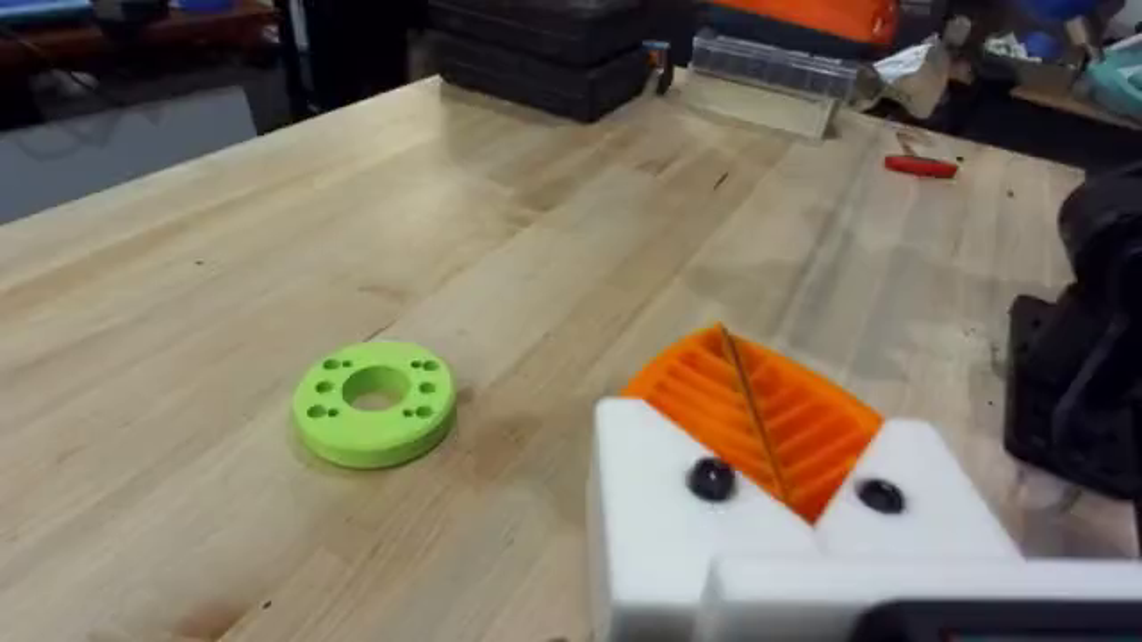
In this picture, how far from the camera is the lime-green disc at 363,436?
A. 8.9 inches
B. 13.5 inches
B. 13.5 inches
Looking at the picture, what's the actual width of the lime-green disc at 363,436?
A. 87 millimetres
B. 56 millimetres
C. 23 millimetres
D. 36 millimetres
A. 87 millimetres
